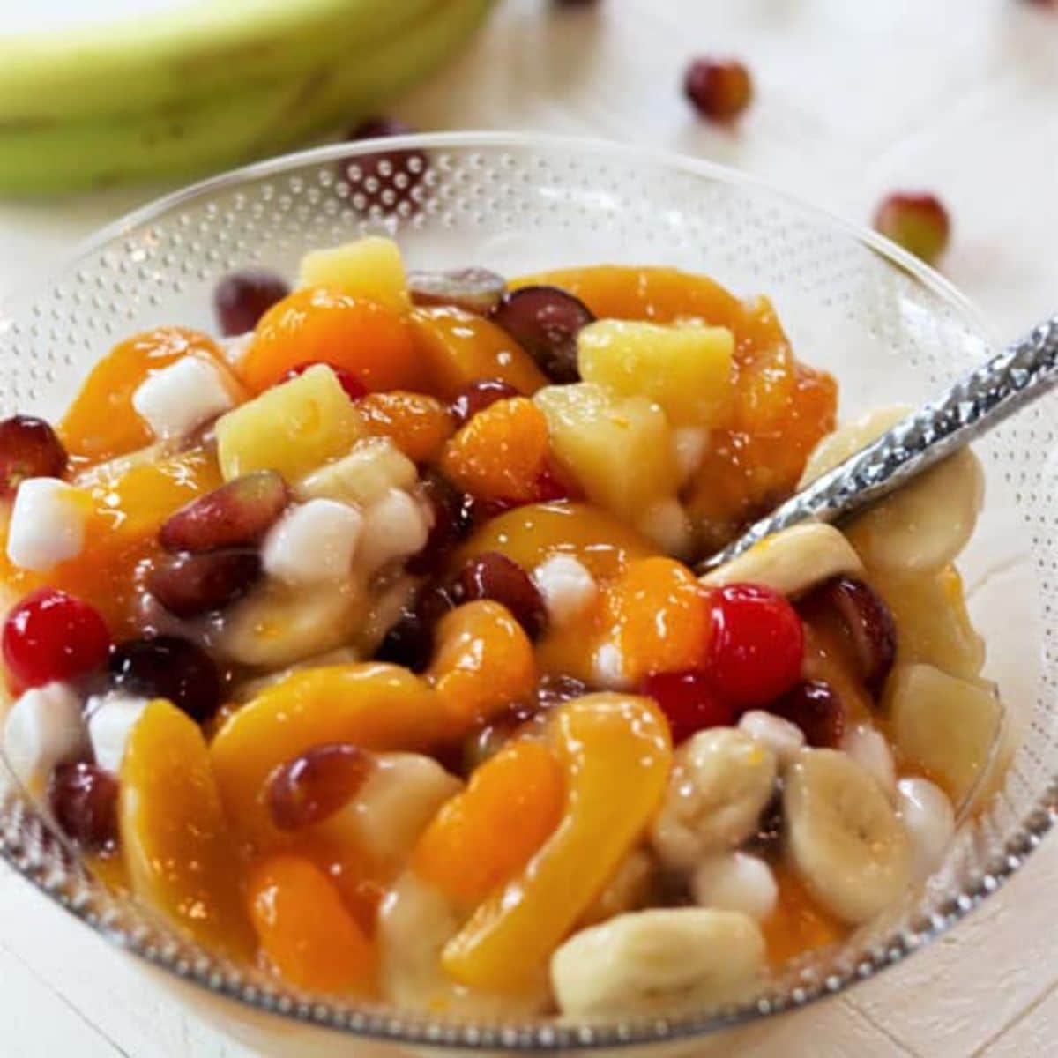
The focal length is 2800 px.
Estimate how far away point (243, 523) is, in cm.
42.1
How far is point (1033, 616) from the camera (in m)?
0.458
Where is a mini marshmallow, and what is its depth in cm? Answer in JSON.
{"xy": [313, 543], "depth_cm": 41.9}
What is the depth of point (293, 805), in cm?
39.3
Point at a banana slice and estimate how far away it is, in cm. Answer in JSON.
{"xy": [659, 963], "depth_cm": 37.6}
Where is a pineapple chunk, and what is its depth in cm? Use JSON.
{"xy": [662, 366], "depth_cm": 45.3}
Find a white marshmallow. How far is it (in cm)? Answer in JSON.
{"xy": [926, 823], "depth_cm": 41.3}
